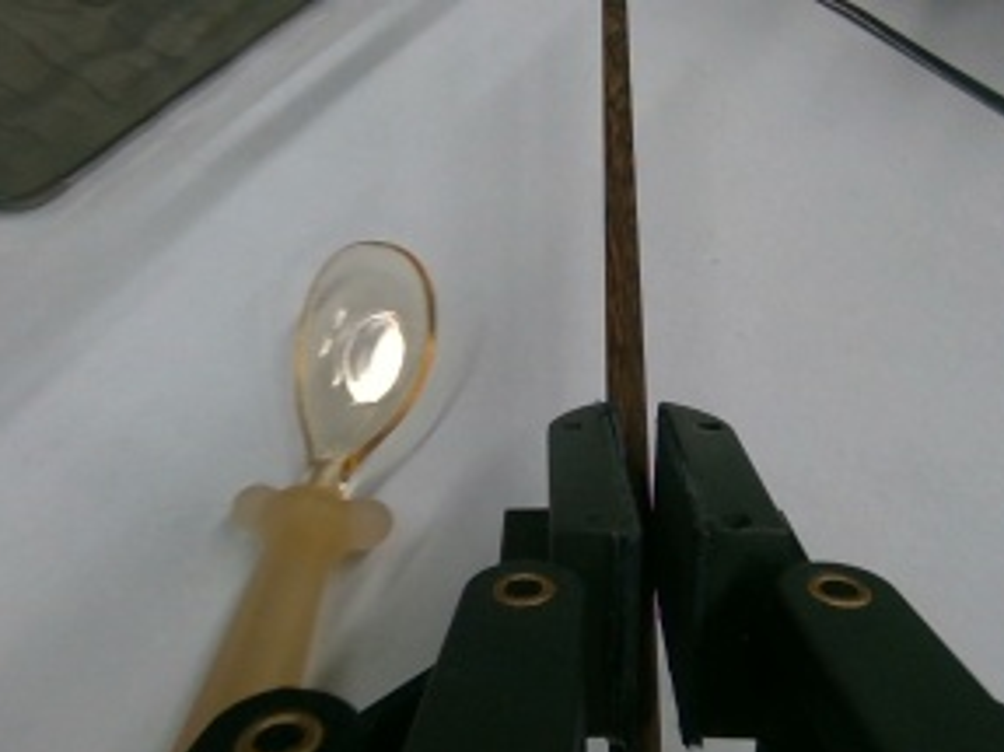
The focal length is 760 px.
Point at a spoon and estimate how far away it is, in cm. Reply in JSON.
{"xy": [362, 341], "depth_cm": 15.9}
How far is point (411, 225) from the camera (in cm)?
17.7
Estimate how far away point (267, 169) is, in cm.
18.1
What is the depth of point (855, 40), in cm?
23.6
